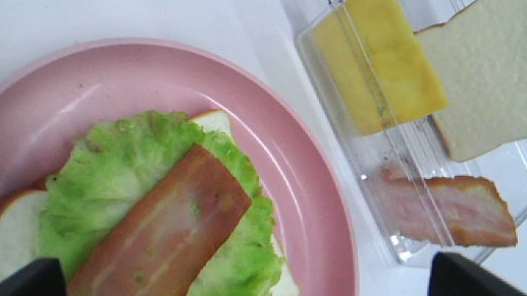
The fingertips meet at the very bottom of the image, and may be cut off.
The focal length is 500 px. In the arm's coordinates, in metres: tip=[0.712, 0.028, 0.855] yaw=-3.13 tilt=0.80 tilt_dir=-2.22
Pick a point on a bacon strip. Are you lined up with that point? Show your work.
Bacon strip: pixel (151, 268)
Going straight down, the gripper lands at: (106, 284)
Offset right in the image ≈ 0.018 m
Offset up in the image ≈ 0.007 m
Image right, in the arm's axes = (cos(yaw), sin(yaw)) = (cos(-3.13), sin(-3.13)) = (-1.000, -0.012)
Image up, in the arm's axes = (-sin(yaw), cos(yaw)) = (0.012, -1.000)
Move = offset right × image right + offset up × image up = 0.018 × (-1.000, -0.012) + 0.007 × (0.012, -1.000) = (-0.018, -0.007) m
Goal = tip + move = (0.712, 0.028) + (-0.018, -0.007) = (0.694, 0.021) m
Distance to move = √((-0.018)² + (-0.007)²) = 0.019 m
Lined up (within 0.02 m)? 0.019 < 0.02, so yes
